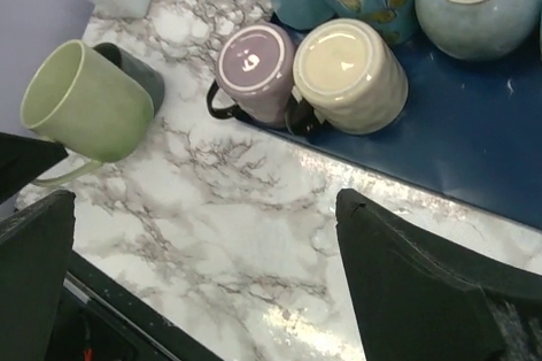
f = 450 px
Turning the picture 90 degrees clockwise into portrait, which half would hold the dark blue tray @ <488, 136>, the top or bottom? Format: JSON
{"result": "bottom"}
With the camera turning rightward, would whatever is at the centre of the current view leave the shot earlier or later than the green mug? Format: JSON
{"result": "later"}
